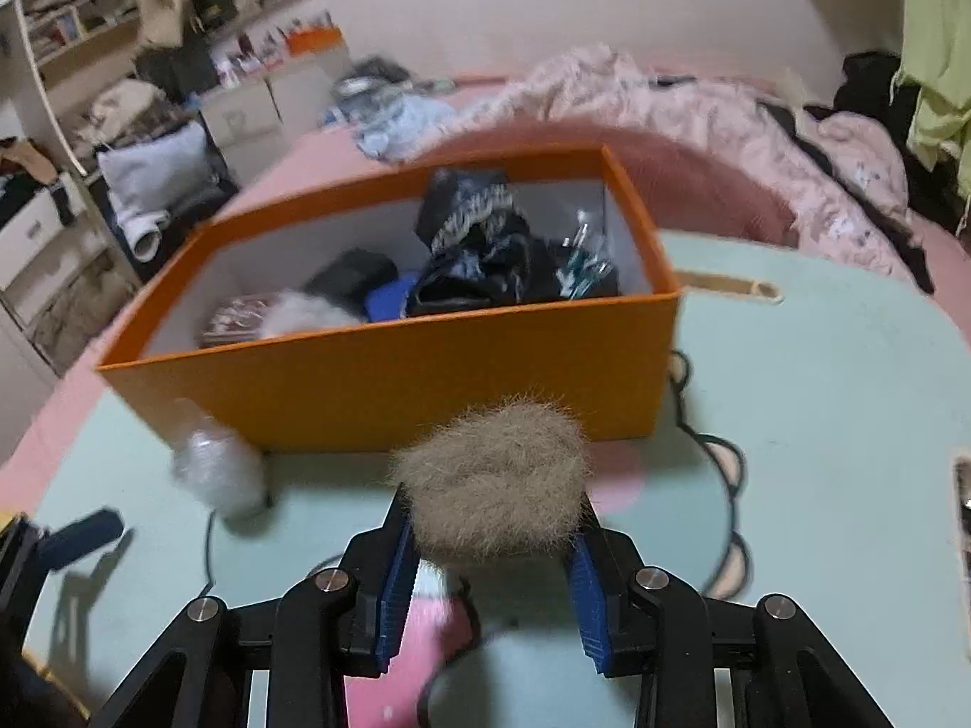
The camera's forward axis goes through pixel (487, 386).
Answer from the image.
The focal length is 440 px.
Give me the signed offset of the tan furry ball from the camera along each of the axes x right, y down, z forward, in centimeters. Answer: (0.2, 2.2, 9.5)
